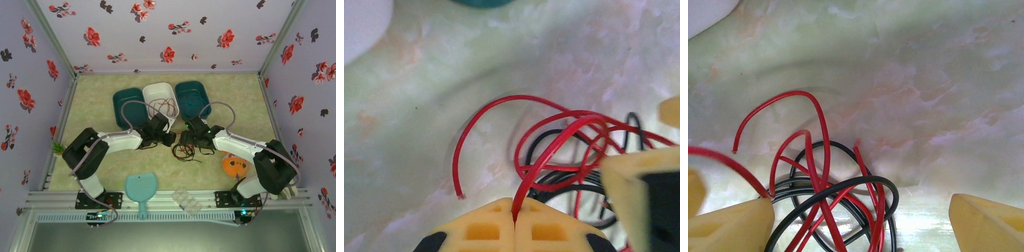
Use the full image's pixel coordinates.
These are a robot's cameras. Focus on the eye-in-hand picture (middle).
Relative to the camera, the surface at (595,66) is deeper than the surface at (459,34) by 40 millimeters.
The surface at (514,168) lies at roughly 147 millimeters from the camera.
The distance from the camera to the surface at (375,243) is 112 millimeters.
